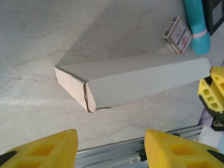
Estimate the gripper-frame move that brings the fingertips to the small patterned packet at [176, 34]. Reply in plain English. 15.7 cm to the right, 3.8 cm up and 27.2 cm forward in the hand's frame.
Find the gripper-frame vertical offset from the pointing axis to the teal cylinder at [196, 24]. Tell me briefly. Roughly 5.8 cm up.
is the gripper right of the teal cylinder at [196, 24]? No
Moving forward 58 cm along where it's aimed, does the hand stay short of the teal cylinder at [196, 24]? No
